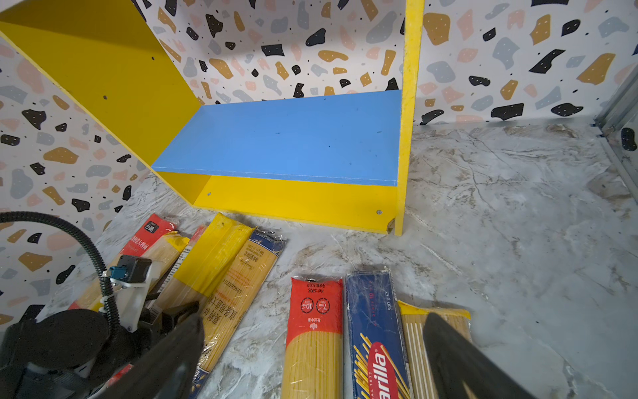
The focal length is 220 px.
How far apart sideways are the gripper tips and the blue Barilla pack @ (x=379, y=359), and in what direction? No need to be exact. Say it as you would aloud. Right by eight centimetres.
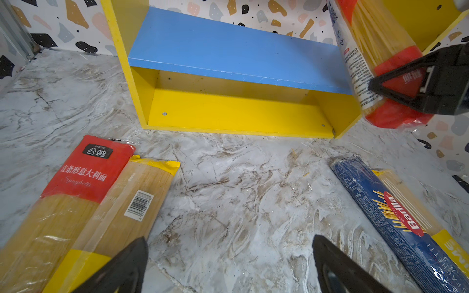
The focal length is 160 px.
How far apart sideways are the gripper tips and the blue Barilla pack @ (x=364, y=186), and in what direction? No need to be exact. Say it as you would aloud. Right by twenty-eight centimetres.
